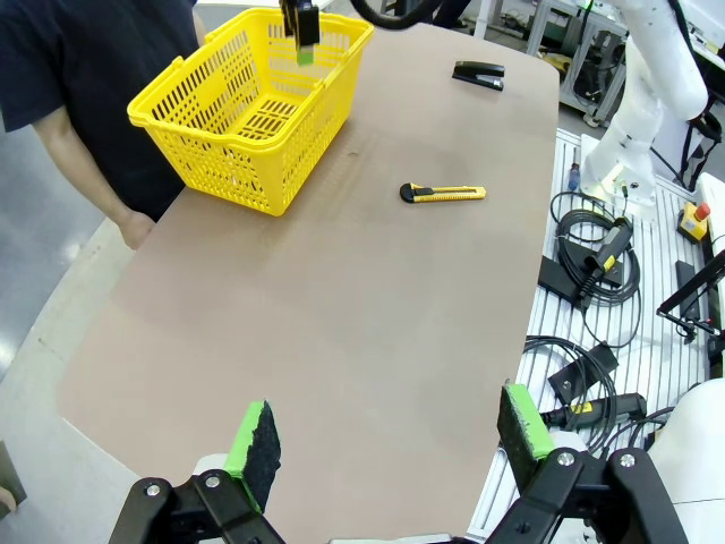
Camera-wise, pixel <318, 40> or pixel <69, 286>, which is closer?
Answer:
pixel <318, 40>
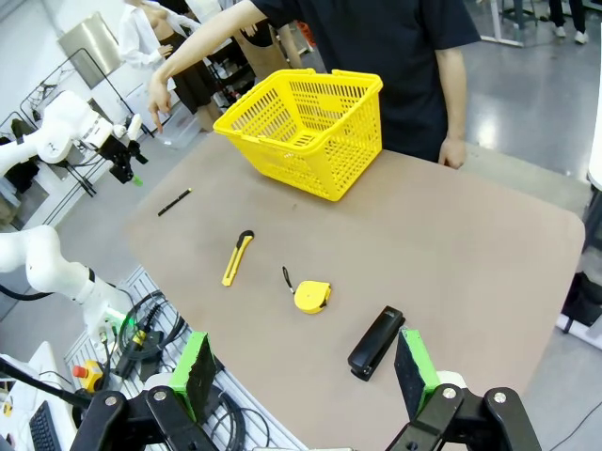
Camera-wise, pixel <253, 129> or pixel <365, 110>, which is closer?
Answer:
pixel <365, 110>
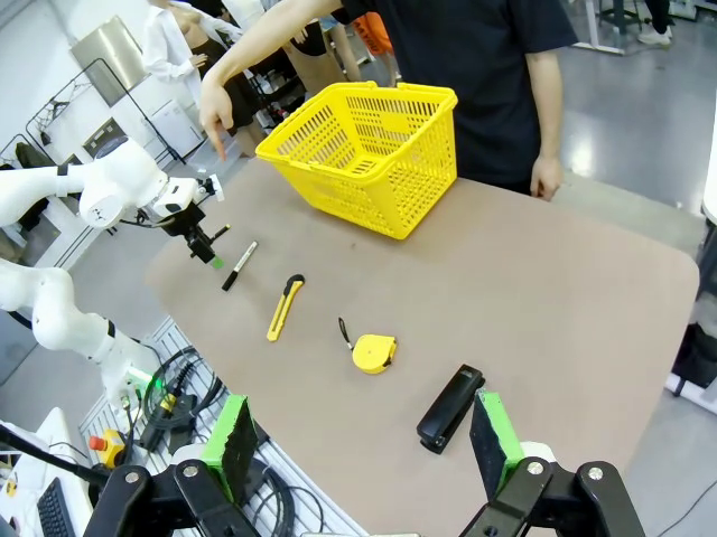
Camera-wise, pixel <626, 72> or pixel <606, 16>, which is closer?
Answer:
pixel <626, 72>
